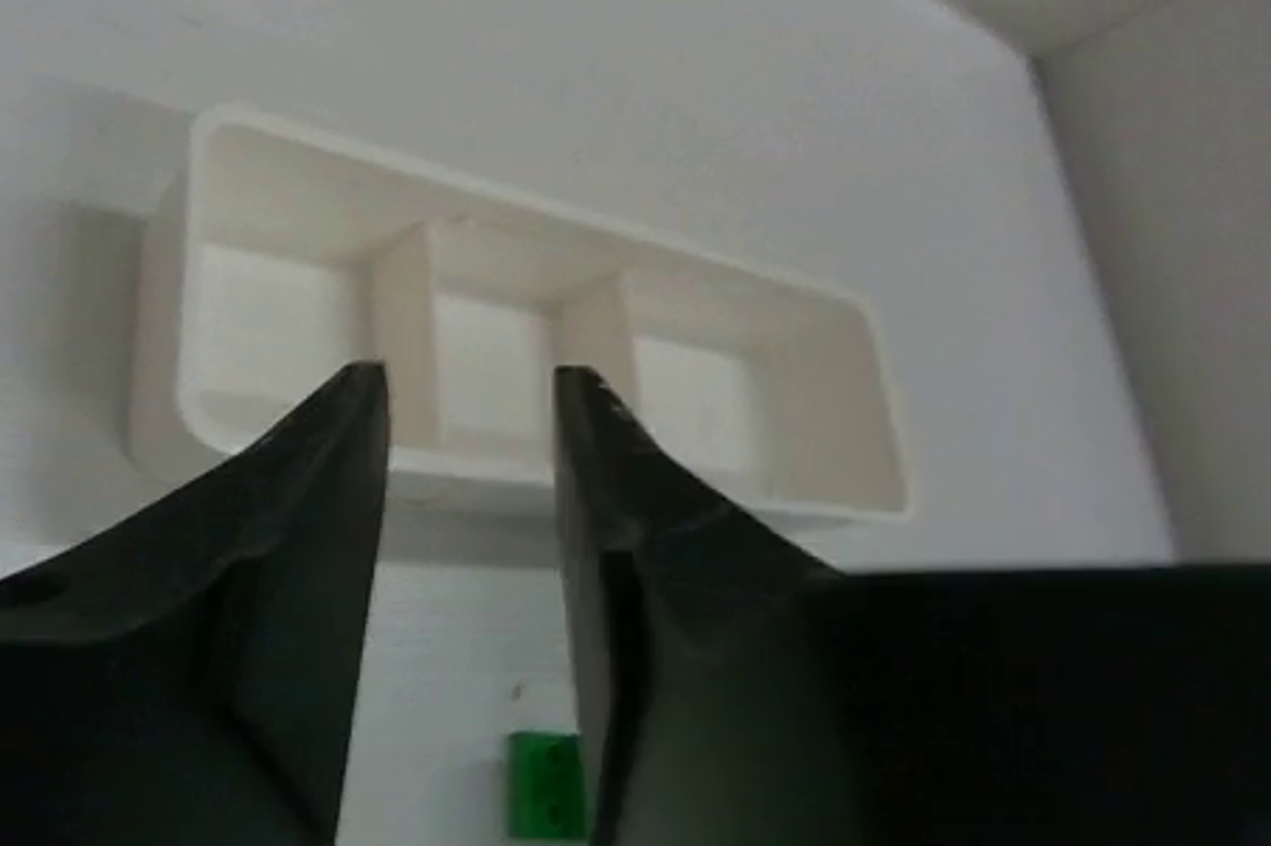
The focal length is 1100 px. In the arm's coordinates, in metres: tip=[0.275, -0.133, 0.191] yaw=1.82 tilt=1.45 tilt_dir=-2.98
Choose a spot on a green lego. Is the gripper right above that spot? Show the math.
Green lego: at (541, 760)
Where the gripper would land: (53, 630)
Gap right in the picture ≈ 0.156 m
Gap up in the picture ≈ -0.021 m
Picture right, in the arm's axes = (cos(yaw), sin(yaw)) = (cos(1.82), sin(1.82)) = (-0.247, 0.969)
Picture up, in the arm's axes = (-sin(yaw), cos(yaw)) = (-0.969, -0.247)
Move = gap right × picture right + gap up × picture up = 0.156 × (-0.247, 0.969) + (-0.021) × (-0.969, -0.247) = (-0.018, 0.156) m
Goal = tip + move = (0.275, -0.133) + (-0.018, 0.156) = (0.257, 0.023) m
Distance to move = √((-0.018)² + 0.156²) = 0.157 m
Lined up (within 0.02 m)? 0.157 ≥ 0.02, so no
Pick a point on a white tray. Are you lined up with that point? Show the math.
White tray: at (305, 251)
Where the gripper would land: (53, 630)
Gap right in the picture ≈ 0.050 m
Gap up in the picture ≈ 0.125 m
Picture right, in the arm's axes = (cos(yaw), sin(yaw)) = (cos(1.82), sin(1.82)) = (-0.247, 0.969)
Picture up, in the arm's axes = (-sin(yaw), cos(yaw)) = (-0.969, -0.247)
Move = gap right × picture right + gap up × picture up = 0.050 × (-0.247, 0.969) + 0.125 × (-0.969, -0.247) = (-0.133, 0.018) m
Goal = tip + move = (0.275, -0.133) + (-0.133, 0.018) = (0.142, -0.115) m
Distance to move = √((-0.133)² + 0.018²) = 0.134 m
Lined up (within 0.02 m)? 0.134 ≥ 0.02, so no
